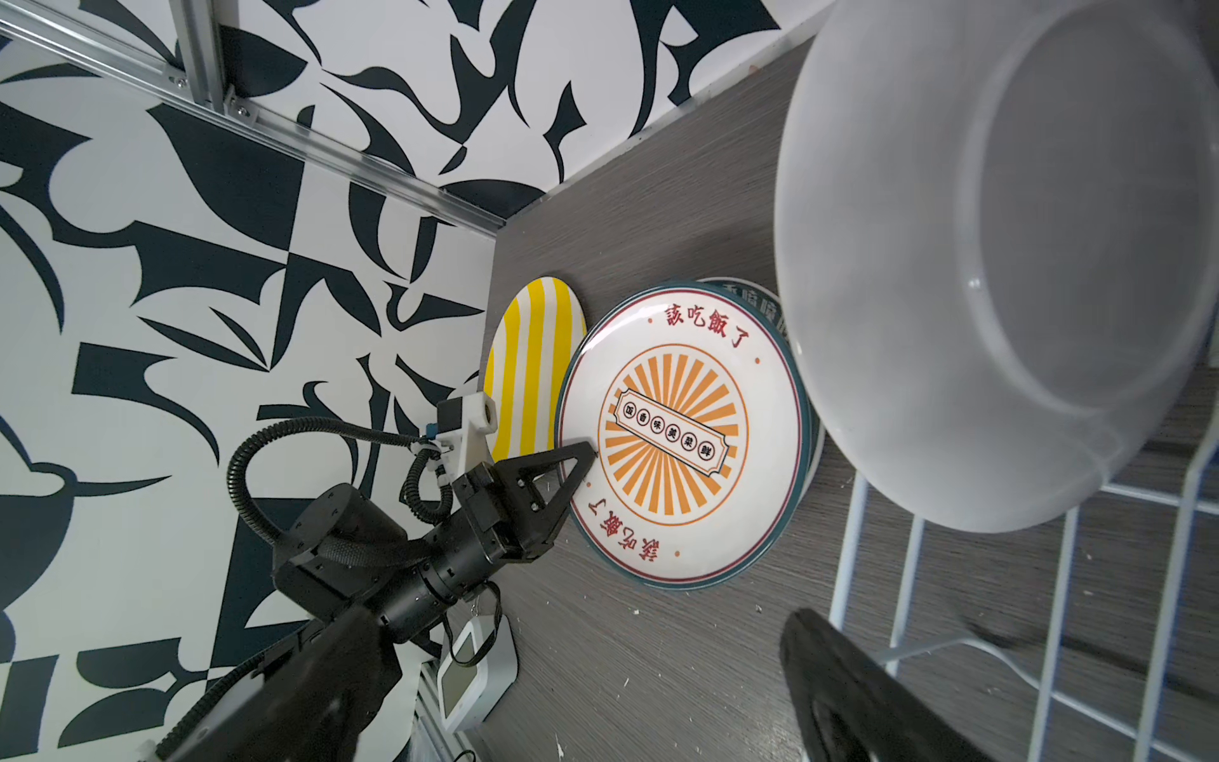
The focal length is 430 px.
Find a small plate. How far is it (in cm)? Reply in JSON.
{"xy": [683, 398], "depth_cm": 31.1}
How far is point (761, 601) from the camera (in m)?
0.30
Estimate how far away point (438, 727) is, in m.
0.09
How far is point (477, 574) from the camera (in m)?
0.32
